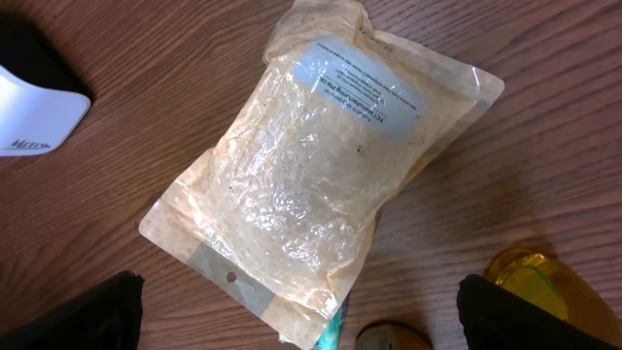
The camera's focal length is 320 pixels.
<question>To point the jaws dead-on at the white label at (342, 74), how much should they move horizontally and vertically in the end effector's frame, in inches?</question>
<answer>right by 0.8, then up by 1.9</answer>
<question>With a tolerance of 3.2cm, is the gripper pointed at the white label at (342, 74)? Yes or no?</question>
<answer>no</answer>
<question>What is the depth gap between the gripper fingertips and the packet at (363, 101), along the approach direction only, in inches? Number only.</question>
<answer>4.6</answer>
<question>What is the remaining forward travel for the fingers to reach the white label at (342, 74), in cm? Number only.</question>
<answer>11.9</answer>
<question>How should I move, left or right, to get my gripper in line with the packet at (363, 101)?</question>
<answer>right</answer>
